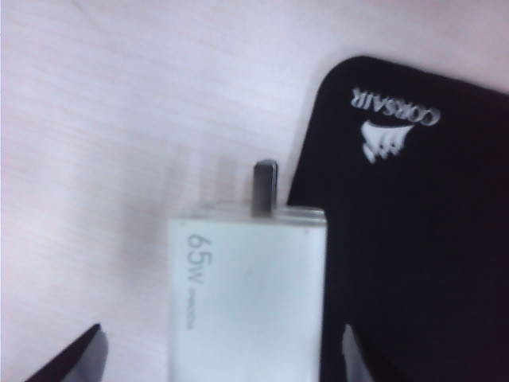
Depth-wise, along the approach, the white charger lies in front of the fingers by one centimetre.
To aim directly at the white charger, the end effector must shift, in its own camera frame, up.
